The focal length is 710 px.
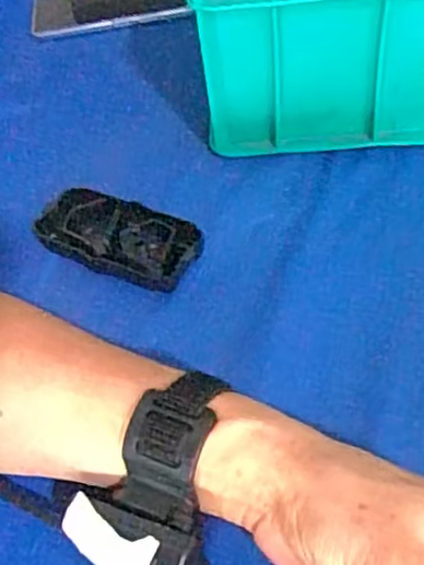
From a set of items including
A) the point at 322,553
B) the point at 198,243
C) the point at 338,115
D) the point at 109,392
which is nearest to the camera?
the point at 322,553

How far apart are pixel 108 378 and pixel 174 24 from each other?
0.451 m

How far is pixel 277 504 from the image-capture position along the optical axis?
0.939 feet

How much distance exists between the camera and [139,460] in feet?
1.028

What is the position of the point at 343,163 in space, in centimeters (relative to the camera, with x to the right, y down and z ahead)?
(9.5, -8.7, 52.9)

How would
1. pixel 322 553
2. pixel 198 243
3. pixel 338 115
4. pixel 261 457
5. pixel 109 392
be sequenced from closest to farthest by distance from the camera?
pixel 322 553
pixel 261 457
pixel 109 392
pixel 198 243
pixel 338 115

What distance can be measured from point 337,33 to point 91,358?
0.889 ft

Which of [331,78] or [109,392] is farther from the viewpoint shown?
[331,78]

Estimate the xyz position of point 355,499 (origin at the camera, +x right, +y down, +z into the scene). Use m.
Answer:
(0.052, 0.079, 0.265)

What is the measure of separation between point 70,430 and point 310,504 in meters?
0.120

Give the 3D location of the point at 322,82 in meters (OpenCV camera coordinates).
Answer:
(0.076, -0.137, 0.498)

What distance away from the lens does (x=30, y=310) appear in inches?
14.62

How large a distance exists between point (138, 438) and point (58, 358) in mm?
61

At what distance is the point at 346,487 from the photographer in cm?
27.0

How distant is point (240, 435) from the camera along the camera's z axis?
300 mm

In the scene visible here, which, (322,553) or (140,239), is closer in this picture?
(322,553)

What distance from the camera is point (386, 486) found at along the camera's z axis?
0.270m

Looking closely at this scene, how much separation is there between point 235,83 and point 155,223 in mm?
120

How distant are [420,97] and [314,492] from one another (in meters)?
0.326

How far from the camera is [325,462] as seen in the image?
28.1 centimetres

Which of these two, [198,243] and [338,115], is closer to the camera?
[198,243]

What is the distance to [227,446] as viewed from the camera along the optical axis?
0.302 m

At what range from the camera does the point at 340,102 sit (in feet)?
1.673
